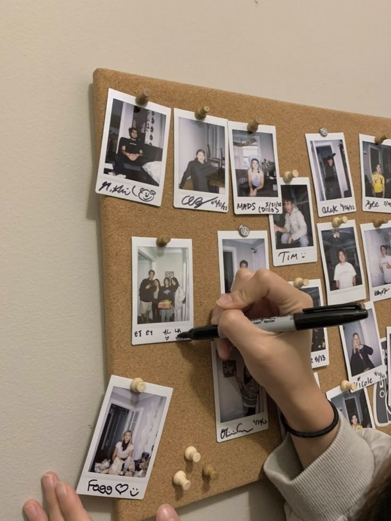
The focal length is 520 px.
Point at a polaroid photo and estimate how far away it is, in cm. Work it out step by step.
Location: (124, 441)
Edges: (105, 496), (146, 384)
Size in pixels = sqrt((146 - 105)**2 + (496 - 384)**2) = 119 px
Physical size ~ 9.2 cm
Distance = focal length * physical size / size in pixels = 520 * 9.2 / 119 = 40.2 cm
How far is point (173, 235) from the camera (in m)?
0.424
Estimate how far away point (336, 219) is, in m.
0.505
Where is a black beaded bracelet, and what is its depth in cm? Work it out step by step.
Location: (312, 433)
Edges: (287, 431), (338, 420)
Size in pixels = sqrt((338 - 287)**2 + (431 - 420)**2) = 52 px
Physical size ~ 4.3 cm
Distance = focal length * physical size / size in pixels = 520 * 4.3 / 52 = 43.0 cm
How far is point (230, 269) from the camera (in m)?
0.447
